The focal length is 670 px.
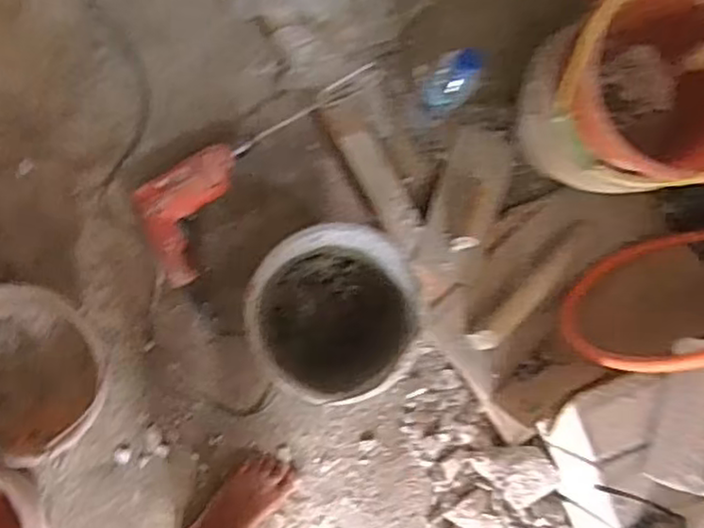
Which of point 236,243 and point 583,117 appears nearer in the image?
point 583,117

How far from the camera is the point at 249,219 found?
1.119 metres

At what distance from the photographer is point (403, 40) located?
1.138 meters

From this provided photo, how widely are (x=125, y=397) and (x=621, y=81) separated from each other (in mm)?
909

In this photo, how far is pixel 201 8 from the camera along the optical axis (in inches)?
44.37

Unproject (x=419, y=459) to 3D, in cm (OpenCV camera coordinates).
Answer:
(11.0, 33.8, 114.9)

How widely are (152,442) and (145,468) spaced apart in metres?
0.047

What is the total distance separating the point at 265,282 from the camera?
981 mm

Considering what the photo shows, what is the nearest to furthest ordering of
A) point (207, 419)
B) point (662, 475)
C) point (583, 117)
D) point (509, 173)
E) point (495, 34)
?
point (583, 117) → point (662, 475) → point (207, 419) → point (509, 173) → point (495, 34)

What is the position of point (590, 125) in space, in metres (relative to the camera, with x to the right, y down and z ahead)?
(0.284, -0.166, 0.885)

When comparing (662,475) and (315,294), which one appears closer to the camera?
(662,475)

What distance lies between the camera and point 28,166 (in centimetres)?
104.3

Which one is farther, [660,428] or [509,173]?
[509,173]

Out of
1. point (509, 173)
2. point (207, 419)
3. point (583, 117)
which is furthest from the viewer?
point (509, 173)

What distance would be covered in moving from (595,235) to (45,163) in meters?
0.913

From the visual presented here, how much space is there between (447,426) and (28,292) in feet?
2.333

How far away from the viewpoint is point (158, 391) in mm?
1063

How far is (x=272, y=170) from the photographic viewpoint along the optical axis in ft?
3.666

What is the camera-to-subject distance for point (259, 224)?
44.41 inches

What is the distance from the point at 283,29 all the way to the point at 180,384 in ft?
2.013

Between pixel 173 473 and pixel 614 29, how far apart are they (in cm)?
93.6

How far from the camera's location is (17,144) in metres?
1.045

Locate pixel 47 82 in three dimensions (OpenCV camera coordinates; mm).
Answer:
(-500, -295, 1062)
